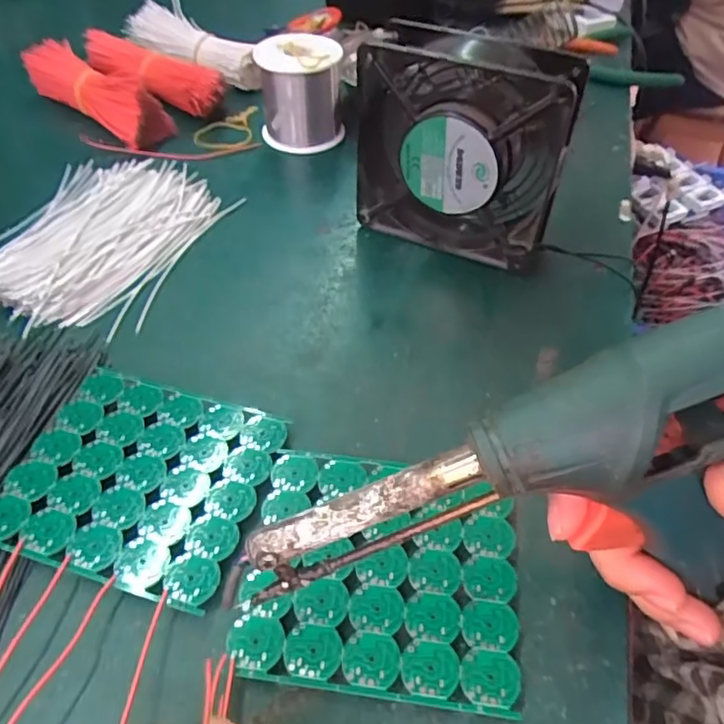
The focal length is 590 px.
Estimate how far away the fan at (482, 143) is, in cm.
35.7
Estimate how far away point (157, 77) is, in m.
0.497
